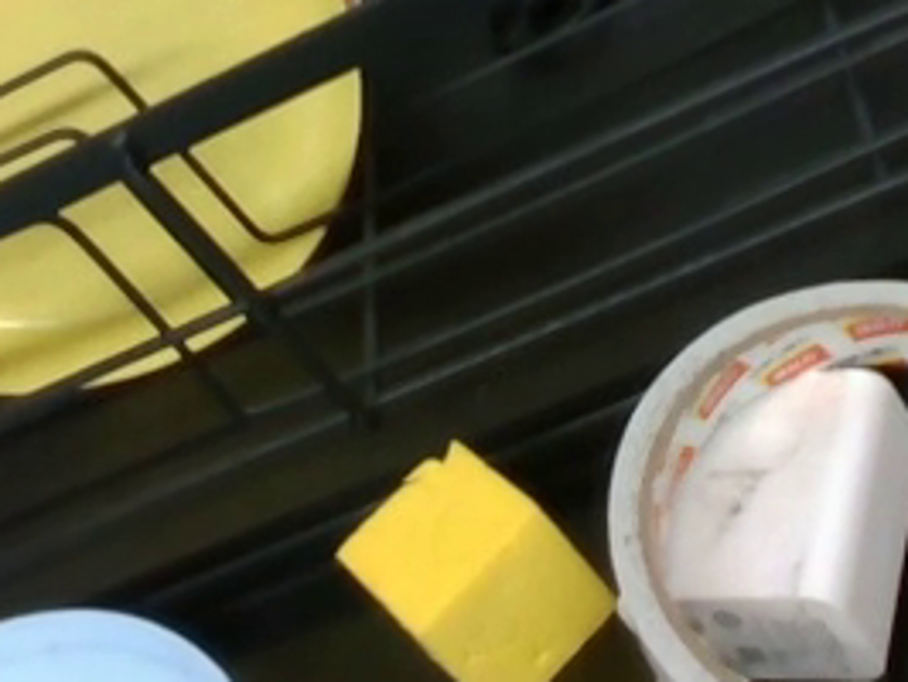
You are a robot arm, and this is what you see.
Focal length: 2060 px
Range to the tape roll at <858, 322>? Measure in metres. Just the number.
0.403
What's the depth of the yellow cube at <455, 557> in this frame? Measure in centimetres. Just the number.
41.7
